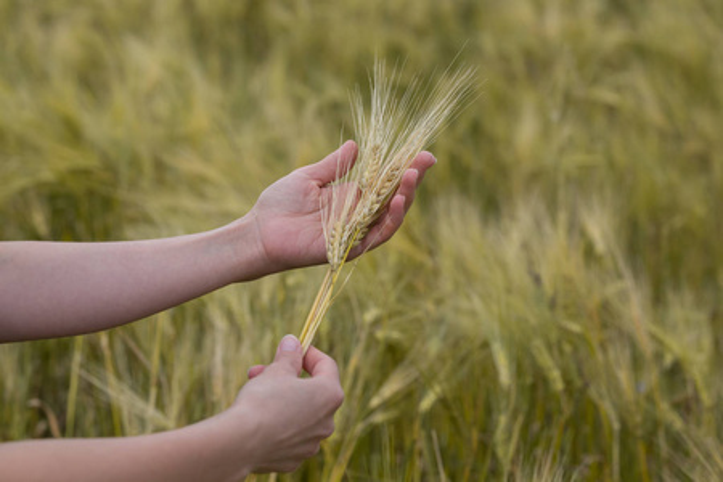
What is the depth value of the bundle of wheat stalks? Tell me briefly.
1.034 m from the camera.
